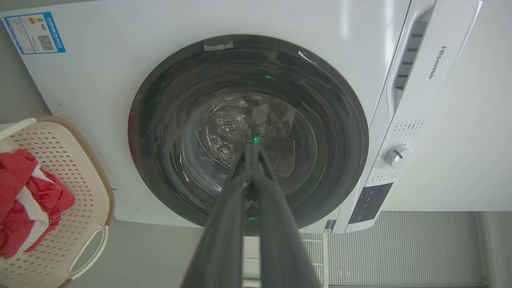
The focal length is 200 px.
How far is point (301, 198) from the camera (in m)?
0.486
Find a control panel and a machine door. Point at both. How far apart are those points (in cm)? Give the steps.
Control panel: at (394, 135), depth ≈ 43.3 cm
Machine door: at (160, 120), depth ≈ 39.5 cm
Offset across the image ≈ 50.3 cm
Depth offset = 43.3 - 39.5 = 3.8 cm
Total distance = √(offset across the image² + depth offset²) = √(50.3² + 3.8²) = 50.4 cm
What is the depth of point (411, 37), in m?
0.318
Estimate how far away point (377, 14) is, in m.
0.300
